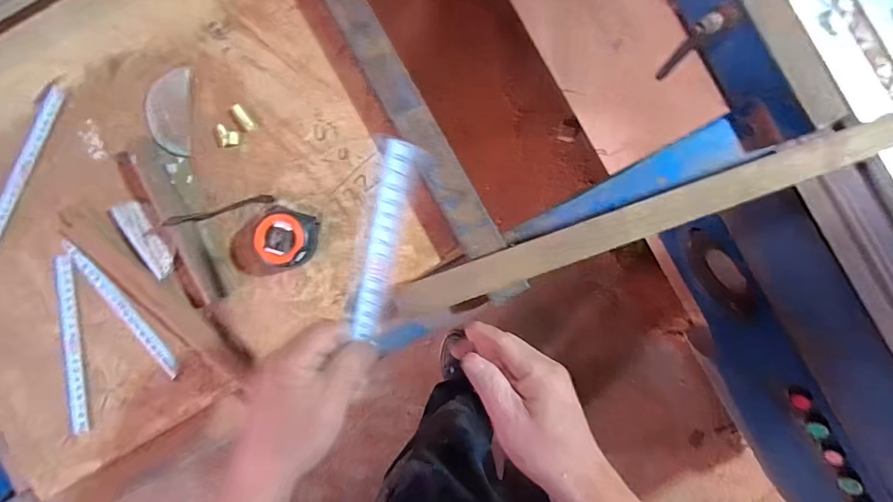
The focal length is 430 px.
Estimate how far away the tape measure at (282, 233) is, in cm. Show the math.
Edges: (252, 237), (319, 237)
Real span ≈ 7.0 cm
Apparent span = 319 - 252 = 67 px
Distance from the camera = focal length · real span / apparent span = 430 · 7.0 / 67 = 44.9 cm
